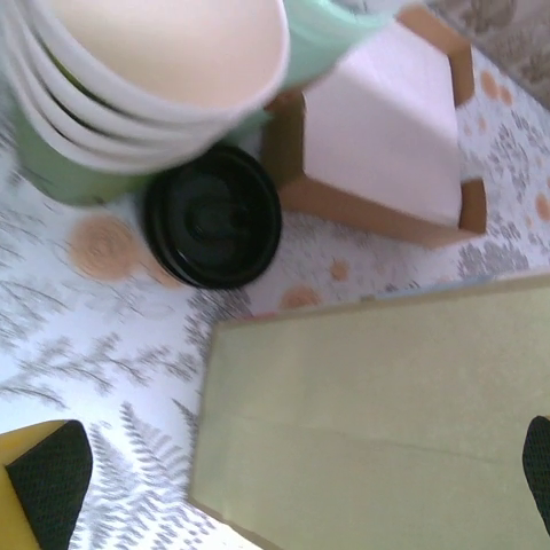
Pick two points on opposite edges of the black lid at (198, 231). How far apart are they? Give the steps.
Real span ≈ 8.9 cm
Endpoints: (154, 254), (275, 192)
Span in the image = sqrt((275 - 154)^2 + (254 - 192)^2) = 136 px
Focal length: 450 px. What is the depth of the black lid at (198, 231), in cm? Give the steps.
Depth = focal length * real span / span in the image = 450 * 8.9 / 136 = 29.4 cm
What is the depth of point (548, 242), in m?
0.605
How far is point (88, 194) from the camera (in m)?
0.219
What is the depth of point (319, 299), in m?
0.354
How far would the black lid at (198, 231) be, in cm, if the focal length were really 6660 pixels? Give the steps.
Depth = focal length * real span / span in the image = 6660 * 8.9 / 136 = 435.8 cm
